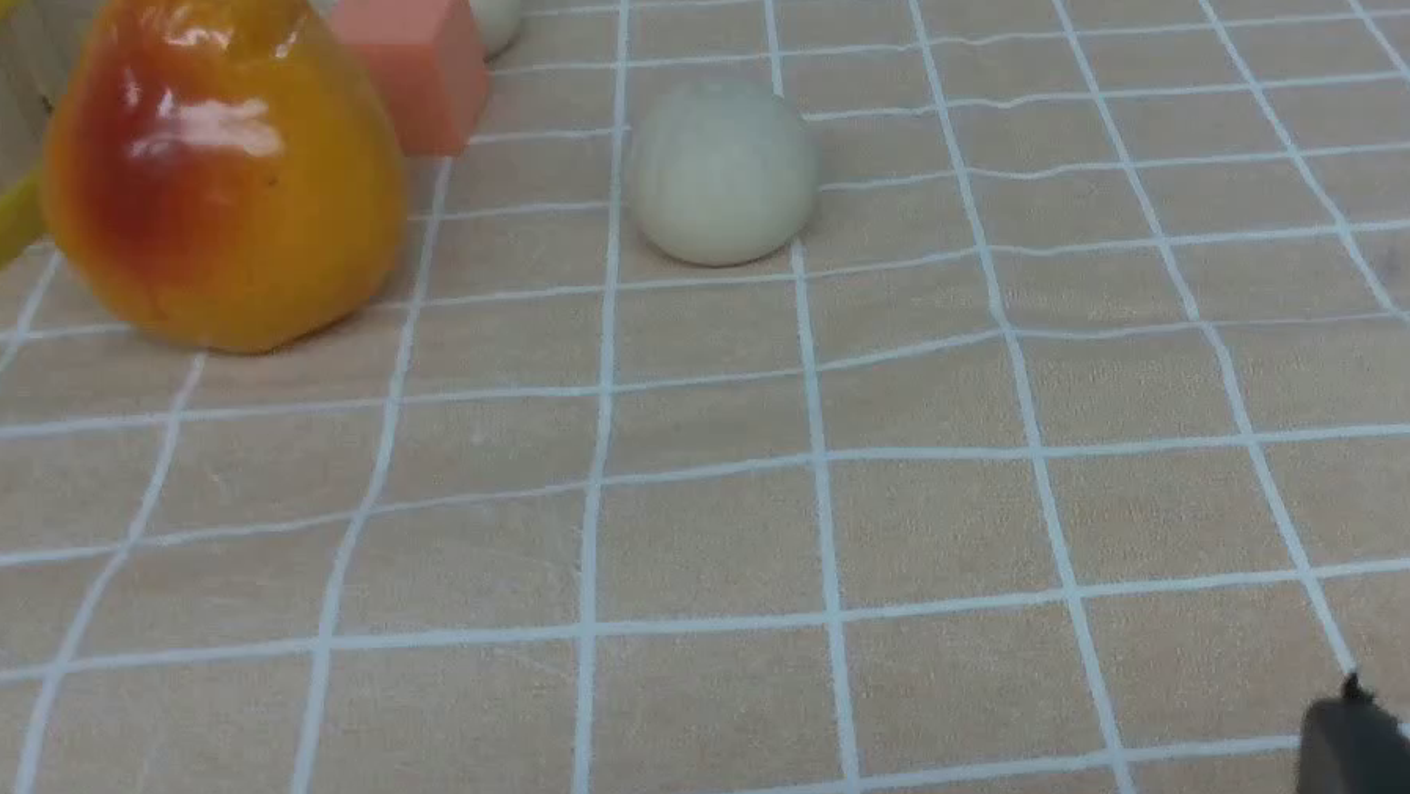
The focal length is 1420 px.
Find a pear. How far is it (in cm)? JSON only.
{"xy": [219, 150], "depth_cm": 31.0}
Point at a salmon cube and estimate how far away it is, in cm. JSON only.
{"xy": [412, 62], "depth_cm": 39.2}
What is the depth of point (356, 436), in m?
0.327
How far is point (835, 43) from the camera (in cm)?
45.9
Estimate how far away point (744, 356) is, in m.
0.344
